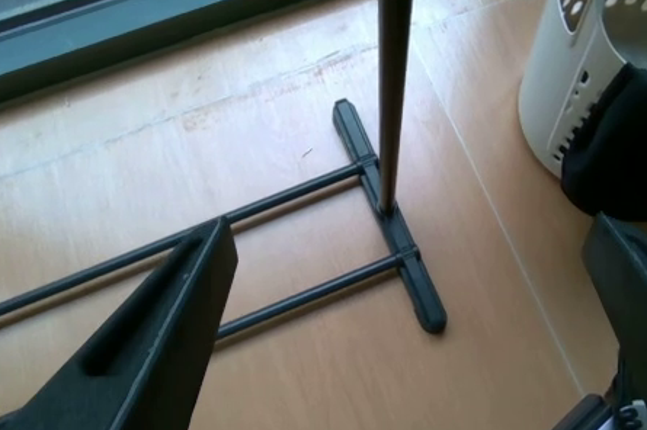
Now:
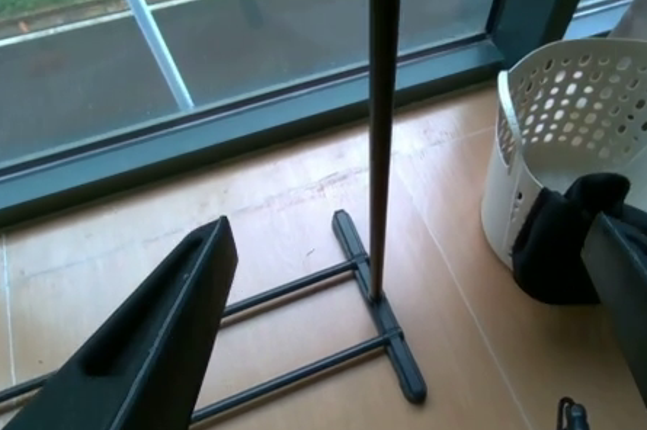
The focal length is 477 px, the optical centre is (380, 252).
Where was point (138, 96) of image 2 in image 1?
out of view
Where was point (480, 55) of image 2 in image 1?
out of view
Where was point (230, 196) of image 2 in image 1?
[207, 84]
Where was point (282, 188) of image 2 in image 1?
[270, 71]
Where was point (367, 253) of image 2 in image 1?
[376, 154]
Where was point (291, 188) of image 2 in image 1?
[281, 71]
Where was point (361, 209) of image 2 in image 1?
[368, 99]
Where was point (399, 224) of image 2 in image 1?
[415, 117]
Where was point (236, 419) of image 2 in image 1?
[226, 349]
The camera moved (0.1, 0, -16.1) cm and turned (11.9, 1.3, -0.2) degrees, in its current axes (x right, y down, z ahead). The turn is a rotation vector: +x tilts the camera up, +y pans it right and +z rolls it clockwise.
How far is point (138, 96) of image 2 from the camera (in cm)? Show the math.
Same point in image 1: out of view, so can't triangulate
Estimated depth: about 101.9 cm
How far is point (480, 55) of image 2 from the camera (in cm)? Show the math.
Same point in image 1: out of view, so can't triangulate
Estimated depth: about 115.5 cm
